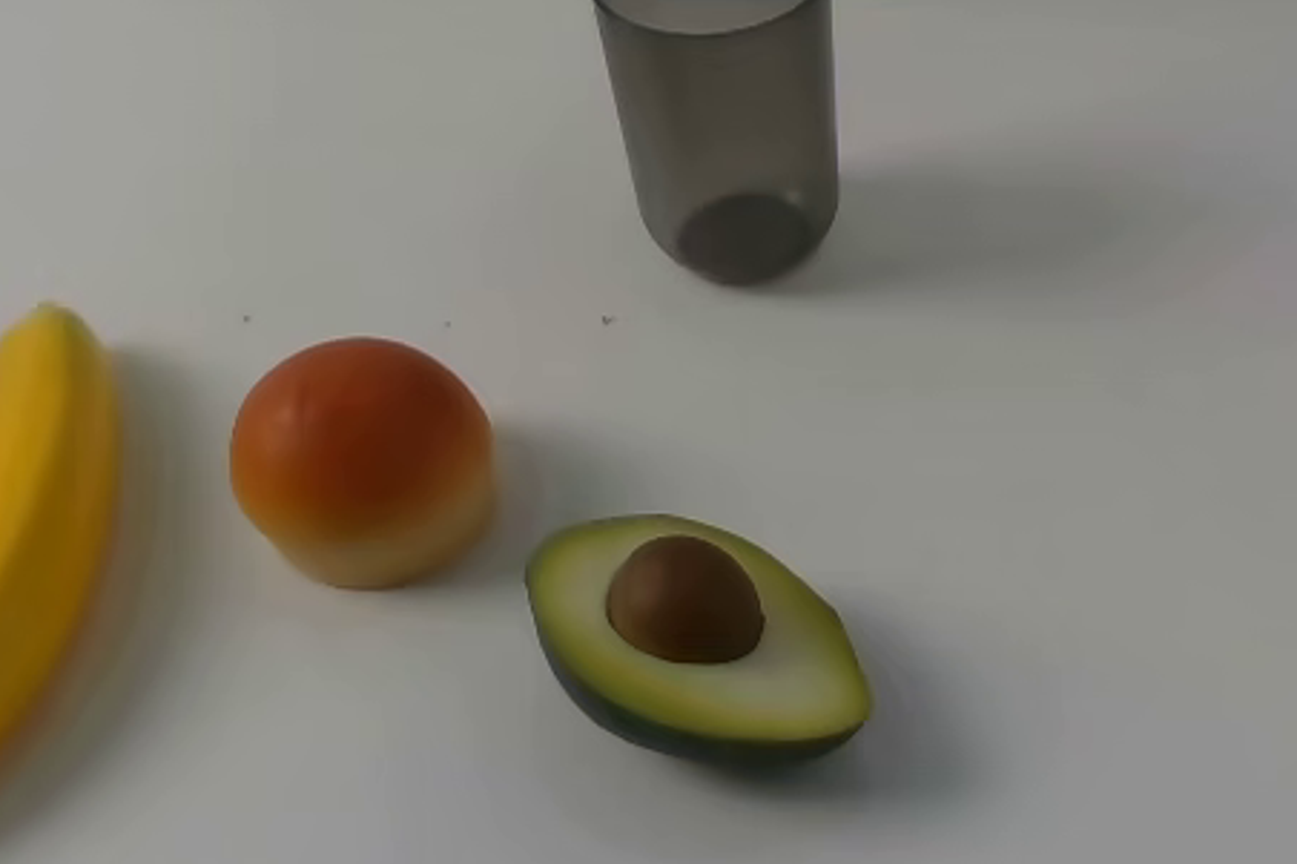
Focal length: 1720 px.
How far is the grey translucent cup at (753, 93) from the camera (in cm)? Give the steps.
Real size ≈ 6.6 cm
Edges: (616, 98), (834, 91)
Apparent size = √((834 - 616)² + (98 - 91)²) = 218 px
Distance = focal length · real size / apparent size = 1720 · 6.6 / 218 = 52.1 cm
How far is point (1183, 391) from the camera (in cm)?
51.9
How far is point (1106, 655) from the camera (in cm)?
45.3
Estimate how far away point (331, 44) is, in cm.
66.2
